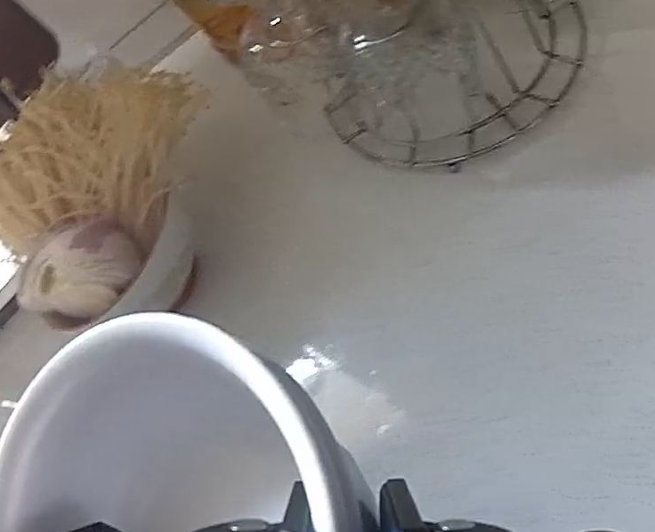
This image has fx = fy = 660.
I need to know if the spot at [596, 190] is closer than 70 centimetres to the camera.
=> yes
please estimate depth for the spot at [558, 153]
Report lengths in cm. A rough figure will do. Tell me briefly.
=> Roughly 33 centimetres.
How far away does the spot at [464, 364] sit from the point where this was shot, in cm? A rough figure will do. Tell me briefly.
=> That's 30 centimetres.
